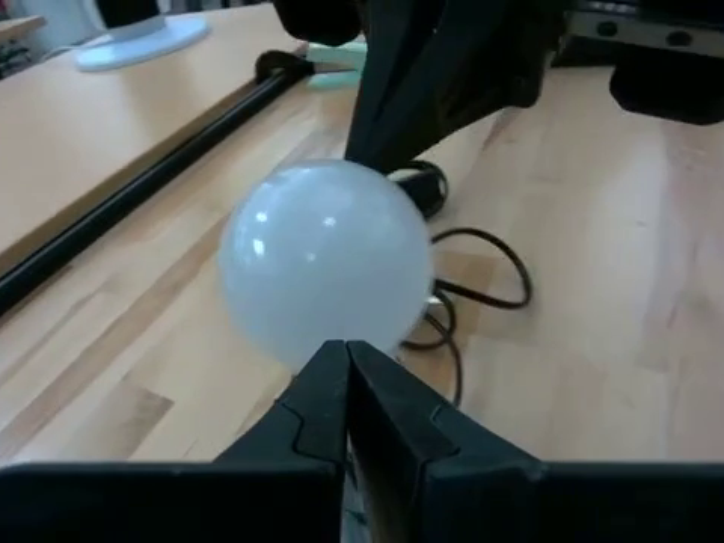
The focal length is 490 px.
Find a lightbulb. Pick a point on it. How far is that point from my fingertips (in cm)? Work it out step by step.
Where the fingertips would meet: at (346, 361), depth: about 11.0 cm
Lightbulb: at (325, 246), depth: about 10.9 cm
Ahead = object depth - fingertip depth = 10.9 - 11.0 = -0.1 cm
Right of the fingertips: about -0.5 cm
Down from the fingertips: about -2.6 cm
Straight-line distance = sqrt(ahead^2 + right^2 + down^2) = sqrt((-0.1)^2 + (-0.5)^2 + (-2.6)^2) = 2.6 cm
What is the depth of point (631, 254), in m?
0.300
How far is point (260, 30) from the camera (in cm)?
94.6
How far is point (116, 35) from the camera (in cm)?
98.5
